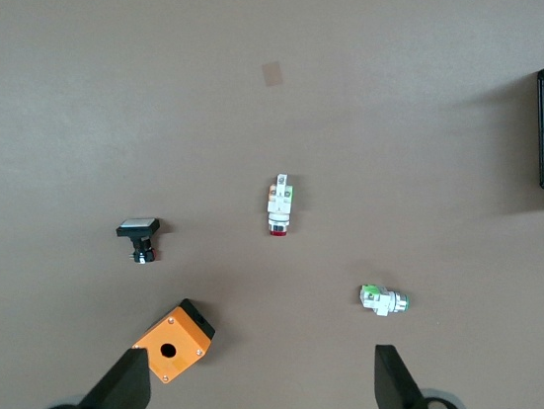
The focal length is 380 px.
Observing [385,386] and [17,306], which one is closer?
[385,386]

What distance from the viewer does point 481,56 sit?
485 mm

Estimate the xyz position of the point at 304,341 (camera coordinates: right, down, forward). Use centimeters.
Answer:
(4.9, 20.6, 57.0)

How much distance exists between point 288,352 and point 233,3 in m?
0.497

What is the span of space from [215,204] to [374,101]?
26.0cm

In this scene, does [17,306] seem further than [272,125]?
Yes

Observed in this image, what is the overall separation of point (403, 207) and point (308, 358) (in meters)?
0.266

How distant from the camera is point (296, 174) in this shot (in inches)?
20.88

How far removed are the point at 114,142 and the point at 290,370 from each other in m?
0.424

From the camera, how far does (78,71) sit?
0.533 meters

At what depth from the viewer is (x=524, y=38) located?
47.7 centimetres

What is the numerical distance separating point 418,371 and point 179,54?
57.1 cm

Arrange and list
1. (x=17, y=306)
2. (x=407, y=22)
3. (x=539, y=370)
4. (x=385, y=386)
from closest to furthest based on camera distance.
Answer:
(x=385, y=386) → (x=407, y=22) → (x=539, y=370) → (x=17, y=306)

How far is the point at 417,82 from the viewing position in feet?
1.630

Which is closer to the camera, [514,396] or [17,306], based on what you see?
[514,396]

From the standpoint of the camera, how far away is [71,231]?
573 millimetres

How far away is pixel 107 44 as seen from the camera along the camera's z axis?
0.524 meters

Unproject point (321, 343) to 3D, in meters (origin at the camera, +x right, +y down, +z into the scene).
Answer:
(0.074, 0.209, 0.568)

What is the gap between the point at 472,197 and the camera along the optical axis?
1.687 ft

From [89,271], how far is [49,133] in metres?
0.205

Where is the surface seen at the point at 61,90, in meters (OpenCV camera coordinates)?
(-0.290, -0.157, 0.540)

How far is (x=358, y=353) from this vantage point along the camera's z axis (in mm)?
566

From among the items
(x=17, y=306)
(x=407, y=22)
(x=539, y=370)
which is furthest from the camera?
(x=17, y=306)
